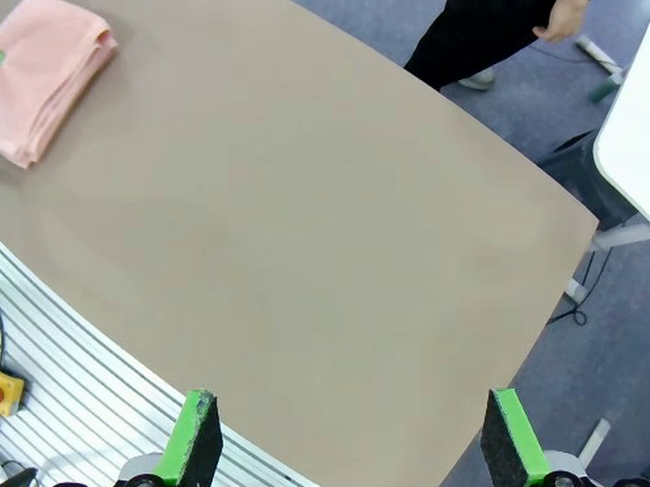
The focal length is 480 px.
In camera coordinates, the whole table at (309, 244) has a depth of 678 mm.
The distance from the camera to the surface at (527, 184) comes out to 708 mm.
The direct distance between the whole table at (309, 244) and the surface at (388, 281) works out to 125 mm.
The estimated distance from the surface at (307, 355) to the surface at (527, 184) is 432 mm.
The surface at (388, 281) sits 676 mm from the camera.
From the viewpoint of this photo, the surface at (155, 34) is 712 mm away.
